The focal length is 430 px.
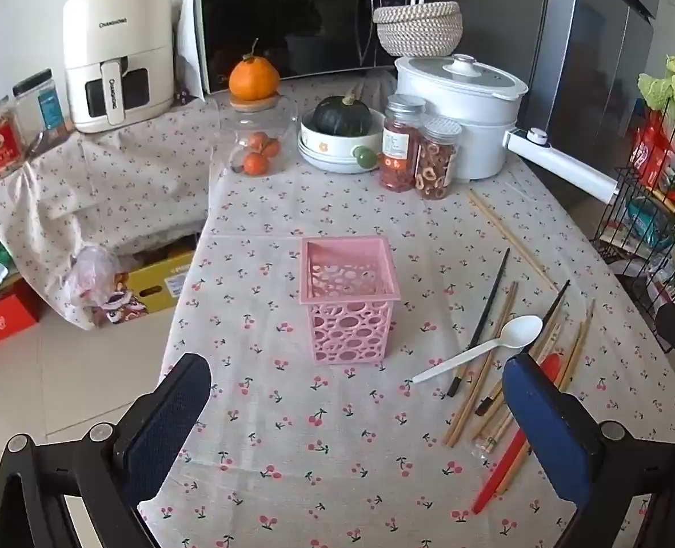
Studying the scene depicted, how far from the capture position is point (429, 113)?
0.491 m

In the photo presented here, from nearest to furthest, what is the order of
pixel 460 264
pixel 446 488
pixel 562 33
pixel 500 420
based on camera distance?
1. pixel 446 488
2. pixel 500 420
3. pixel 460 264
4. pixel 562 33

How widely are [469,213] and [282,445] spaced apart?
42.5 centimetres

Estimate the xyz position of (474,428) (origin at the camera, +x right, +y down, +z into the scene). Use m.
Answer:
(0.122, 0.143, 0.281)

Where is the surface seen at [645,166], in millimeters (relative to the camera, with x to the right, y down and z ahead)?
(530, -179, 410)

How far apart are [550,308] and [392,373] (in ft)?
0.721

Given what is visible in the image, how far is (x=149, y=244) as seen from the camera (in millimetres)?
677

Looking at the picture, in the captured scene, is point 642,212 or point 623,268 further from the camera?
point 623,268

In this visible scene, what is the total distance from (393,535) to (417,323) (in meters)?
0.222

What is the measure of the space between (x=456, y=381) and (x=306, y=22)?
66.6 cm

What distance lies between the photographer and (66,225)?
56.4cm

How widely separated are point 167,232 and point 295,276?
1.401 ft

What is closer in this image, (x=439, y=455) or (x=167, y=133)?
(x=439, y=455)

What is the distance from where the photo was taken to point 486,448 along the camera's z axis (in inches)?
10.38

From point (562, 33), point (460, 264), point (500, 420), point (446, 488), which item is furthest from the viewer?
point (562, 33)

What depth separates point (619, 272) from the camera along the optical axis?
52.2 centimetres

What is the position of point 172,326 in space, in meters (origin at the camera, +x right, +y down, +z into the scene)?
(-0.188, 0.062, 0.368)

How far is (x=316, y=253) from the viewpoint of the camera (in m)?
0.323

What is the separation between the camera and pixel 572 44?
1.622 ft

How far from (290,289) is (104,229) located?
0.480 m

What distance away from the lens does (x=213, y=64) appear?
0.526 metres

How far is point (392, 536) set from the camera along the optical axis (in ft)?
0.712

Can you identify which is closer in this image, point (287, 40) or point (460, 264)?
point (460, 264)
